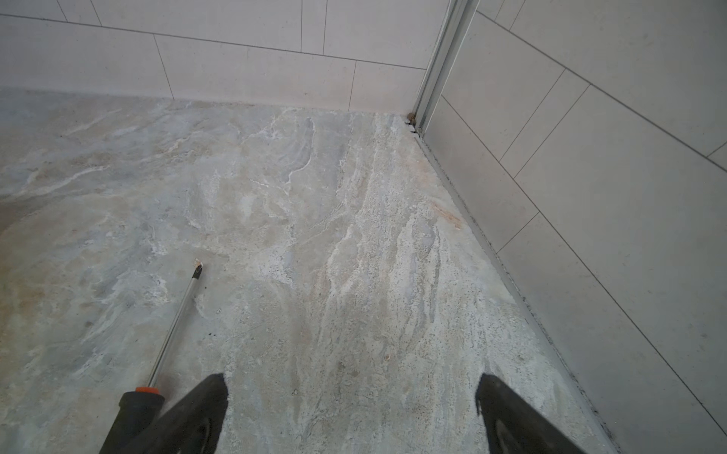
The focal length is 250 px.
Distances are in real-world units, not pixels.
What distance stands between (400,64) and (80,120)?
47.9 cm

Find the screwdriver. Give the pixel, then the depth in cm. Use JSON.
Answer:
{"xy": [172, 325], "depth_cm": 20.8}

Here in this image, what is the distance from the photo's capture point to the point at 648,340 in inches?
9.09

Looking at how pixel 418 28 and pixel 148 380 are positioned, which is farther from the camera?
pixel 418 28

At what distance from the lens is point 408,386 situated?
0.702 feet

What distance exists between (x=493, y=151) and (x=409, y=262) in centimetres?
21.9

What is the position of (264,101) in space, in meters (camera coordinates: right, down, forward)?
(-0.155, -0.227, 0.447)

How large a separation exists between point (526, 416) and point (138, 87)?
22.47 inches

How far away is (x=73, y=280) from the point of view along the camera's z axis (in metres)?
0.218

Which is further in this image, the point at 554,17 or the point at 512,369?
the point at 554,17

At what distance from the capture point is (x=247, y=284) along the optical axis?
242 millimetres

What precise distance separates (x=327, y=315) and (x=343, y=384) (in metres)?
0.055

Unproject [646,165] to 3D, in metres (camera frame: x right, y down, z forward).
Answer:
(0.257, -0.061, 0.223)

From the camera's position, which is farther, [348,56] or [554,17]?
[348,56]

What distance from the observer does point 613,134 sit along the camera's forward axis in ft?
0.796

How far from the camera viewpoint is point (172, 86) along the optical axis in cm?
40.6

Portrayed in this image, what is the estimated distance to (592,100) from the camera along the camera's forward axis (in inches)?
10.10

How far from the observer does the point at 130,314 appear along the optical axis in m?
0.210
